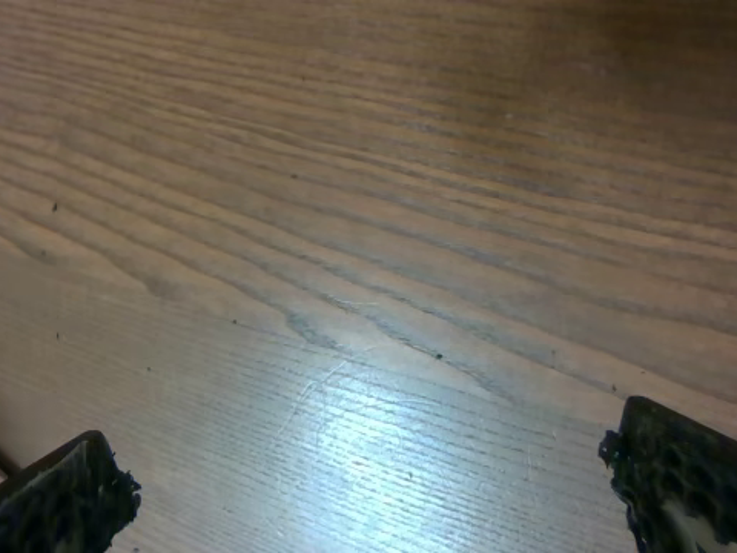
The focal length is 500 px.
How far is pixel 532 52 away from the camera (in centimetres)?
19.9

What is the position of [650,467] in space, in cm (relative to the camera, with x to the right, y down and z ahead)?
(4.4, 3.0, 7.9)

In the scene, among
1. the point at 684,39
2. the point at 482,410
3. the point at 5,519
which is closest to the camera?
the point at 5,519

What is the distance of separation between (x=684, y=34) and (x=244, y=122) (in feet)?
0.59

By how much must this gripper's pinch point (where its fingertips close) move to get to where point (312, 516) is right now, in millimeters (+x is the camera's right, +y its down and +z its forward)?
(-24, 88, 158)

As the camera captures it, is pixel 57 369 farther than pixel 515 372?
Yes

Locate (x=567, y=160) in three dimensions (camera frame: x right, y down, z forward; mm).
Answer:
(79, -46, 201)

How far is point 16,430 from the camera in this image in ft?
0.98

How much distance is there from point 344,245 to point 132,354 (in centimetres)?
13.7

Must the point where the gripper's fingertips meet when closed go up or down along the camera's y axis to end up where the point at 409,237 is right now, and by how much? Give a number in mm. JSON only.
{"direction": "up", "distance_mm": 52}

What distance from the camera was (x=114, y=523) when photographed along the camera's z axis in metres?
0.10

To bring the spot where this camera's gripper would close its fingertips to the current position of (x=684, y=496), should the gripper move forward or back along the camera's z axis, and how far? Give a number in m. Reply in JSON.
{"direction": "back", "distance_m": 0.023}

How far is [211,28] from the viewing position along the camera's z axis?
231 millimetres

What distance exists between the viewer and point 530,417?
0.716 ft

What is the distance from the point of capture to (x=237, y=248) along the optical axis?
0.24 m

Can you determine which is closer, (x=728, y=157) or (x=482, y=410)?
(x=728, y=157)

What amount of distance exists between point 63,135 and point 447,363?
0.767ft

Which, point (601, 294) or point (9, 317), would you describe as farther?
point (9, 317)

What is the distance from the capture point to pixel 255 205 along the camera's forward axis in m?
0.24

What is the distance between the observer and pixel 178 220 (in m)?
0.25

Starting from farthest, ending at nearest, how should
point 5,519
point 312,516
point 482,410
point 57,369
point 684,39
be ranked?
point 57,369 > point 312,516 > point 482,410 > point 684,39 > point 5,519

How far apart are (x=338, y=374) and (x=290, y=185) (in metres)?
0.09

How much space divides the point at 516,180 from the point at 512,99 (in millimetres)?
33

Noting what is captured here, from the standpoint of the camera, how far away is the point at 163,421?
269 mm

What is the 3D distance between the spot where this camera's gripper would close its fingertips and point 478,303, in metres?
0.14

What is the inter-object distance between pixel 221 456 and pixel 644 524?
22.5 cm

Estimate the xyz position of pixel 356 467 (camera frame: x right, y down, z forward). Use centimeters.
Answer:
(-0.6, 9.3, 24.3)
